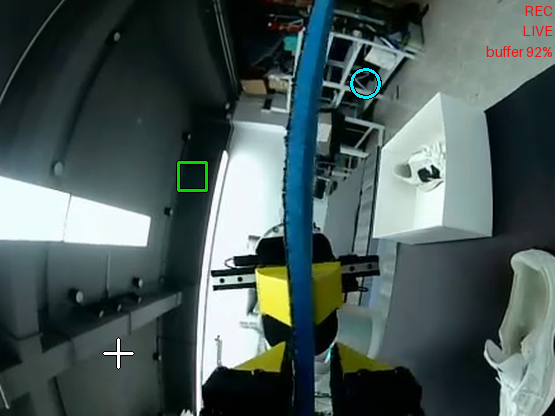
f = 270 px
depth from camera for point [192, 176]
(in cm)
502
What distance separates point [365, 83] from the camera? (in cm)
397
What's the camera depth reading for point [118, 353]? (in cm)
301
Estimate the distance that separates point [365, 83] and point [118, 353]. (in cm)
572
